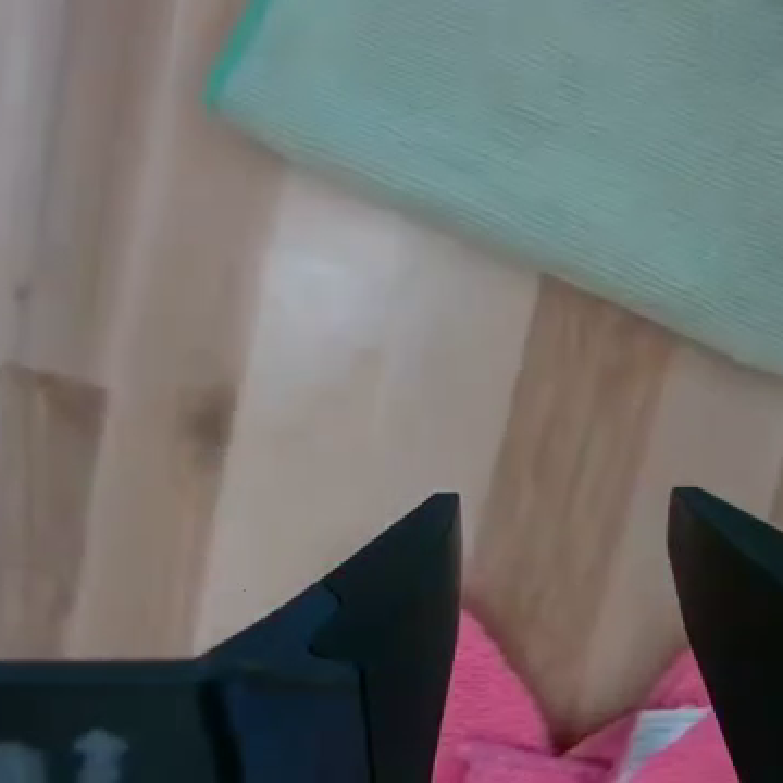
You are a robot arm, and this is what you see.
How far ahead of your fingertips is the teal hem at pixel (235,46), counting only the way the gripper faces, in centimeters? 12.8 centimeters ahead.
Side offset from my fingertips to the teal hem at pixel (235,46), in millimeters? Something like 86 millimeters left.
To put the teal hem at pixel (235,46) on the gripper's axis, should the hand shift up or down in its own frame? Go up.
